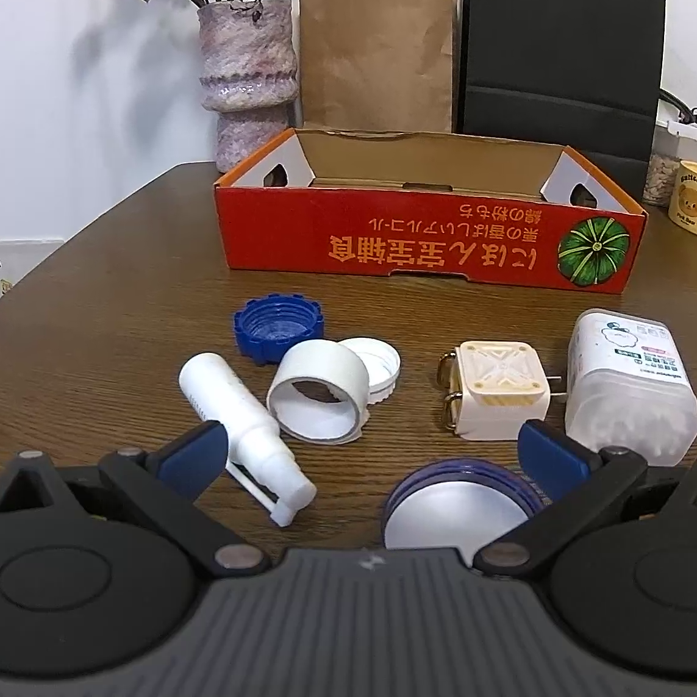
Moving the white cap at pixel [381, 360] over to the blue cap at pixel [272, 324] requires a horizontal shift in the frame to the left.
the location of the blue cap at pixel [272, 324] relative to the white tape roll at pixel [320, 362], in camera left/right, up/down, forward/back: 1 in to the left, 1 in up and 3 in forward
